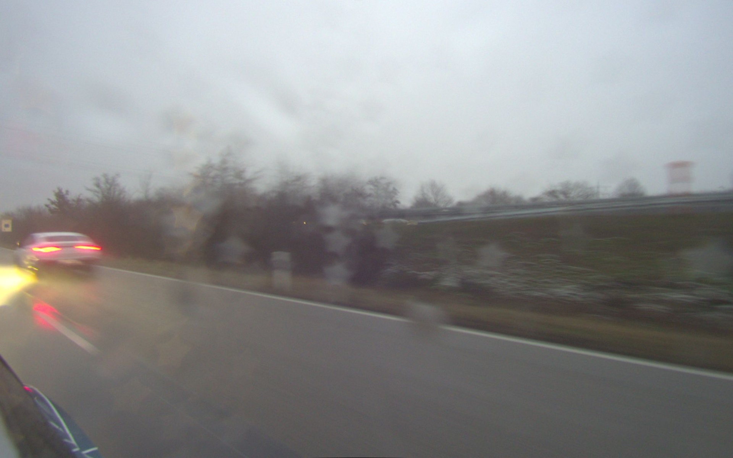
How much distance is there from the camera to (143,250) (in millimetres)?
25470

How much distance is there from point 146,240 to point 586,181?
2723cm

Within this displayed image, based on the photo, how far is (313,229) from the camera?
15939 mm

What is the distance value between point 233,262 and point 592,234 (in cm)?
1535

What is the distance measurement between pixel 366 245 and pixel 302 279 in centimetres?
795

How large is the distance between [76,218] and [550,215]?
1678 inches

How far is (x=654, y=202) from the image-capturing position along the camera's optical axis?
14.9 metres

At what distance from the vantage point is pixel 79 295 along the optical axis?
9.55 metres

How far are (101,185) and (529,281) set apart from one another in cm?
4624

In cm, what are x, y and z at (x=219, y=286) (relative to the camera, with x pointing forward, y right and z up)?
(1101, -408, -165)

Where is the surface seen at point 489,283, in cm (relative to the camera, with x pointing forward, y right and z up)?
(1495, 504, -213)

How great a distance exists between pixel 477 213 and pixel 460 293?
7.81 metres

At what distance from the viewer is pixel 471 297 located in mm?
14450

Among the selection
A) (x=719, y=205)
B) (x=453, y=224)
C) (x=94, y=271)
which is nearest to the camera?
(x=94, y=271)

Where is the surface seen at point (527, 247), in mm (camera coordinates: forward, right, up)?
(15995, 6978, -791)

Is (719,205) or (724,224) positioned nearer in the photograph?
(724,224)

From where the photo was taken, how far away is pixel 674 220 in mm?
13576

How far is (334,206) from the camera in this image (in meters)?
15.7

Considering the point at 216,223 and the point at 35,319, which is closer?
the point at 35,319

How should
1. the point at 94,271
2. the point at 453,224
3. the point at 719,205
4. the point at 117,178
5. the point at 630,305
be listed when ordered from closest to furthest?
the point at 630,305, the point at 94,271, the point at 719,205, the point at 453,224, the point at 117,178

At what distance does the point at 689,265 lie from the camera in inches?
466

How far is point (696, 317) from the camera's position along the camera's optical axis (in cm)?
876

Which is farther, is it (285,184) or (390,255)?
(390,255)
